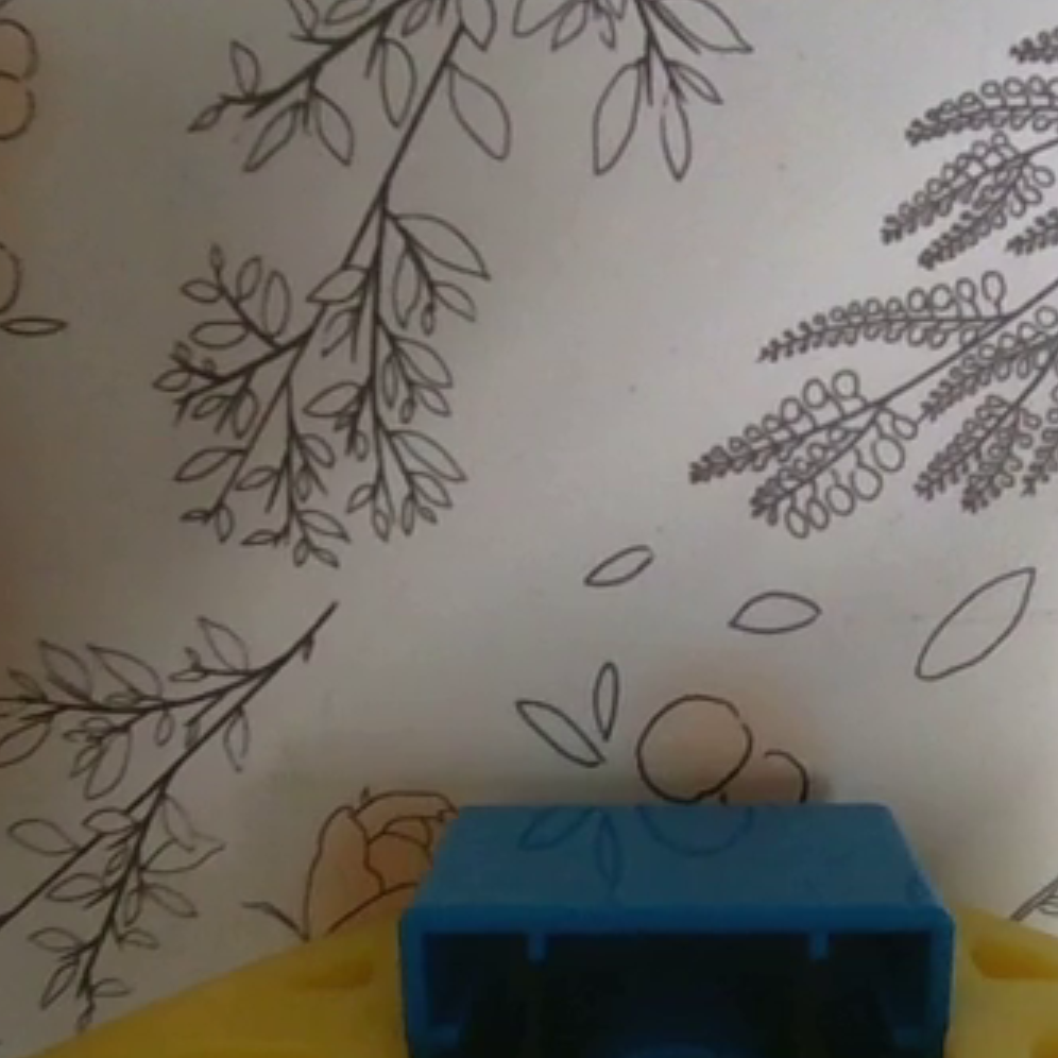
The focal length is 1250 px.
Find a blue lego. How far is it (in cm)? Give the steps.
Location: (677, 1008)
Endpoints: (409, 1042), (941, 1042)
Size in the image = 941 − 409 = 532 px
Physical size ≈ 3.1 cm
Distance from the camera = focal length × physical size / size in the image = 1250 × 3.1 / 532 = 7.3 cm
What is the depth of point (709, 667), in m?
0.094
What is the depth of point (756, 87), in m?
0.089
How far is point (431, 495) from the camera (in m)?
0.093
